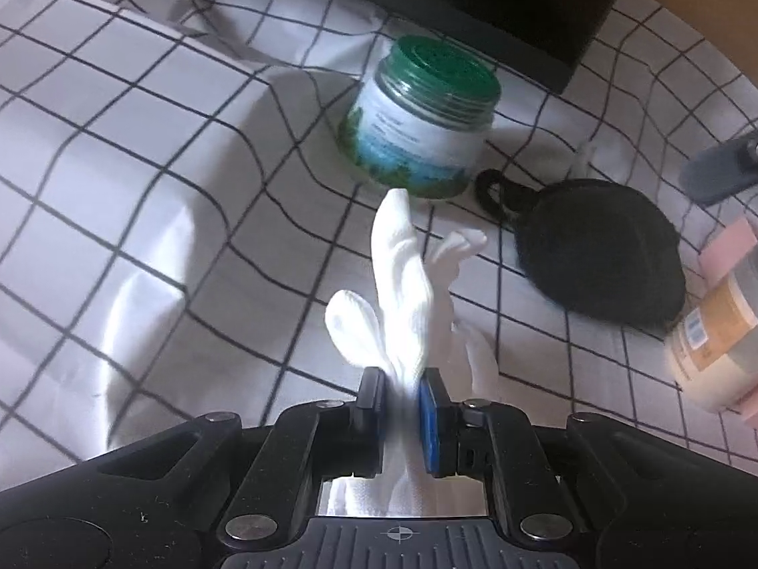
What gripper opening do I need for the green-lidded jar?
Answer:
7.4 cm
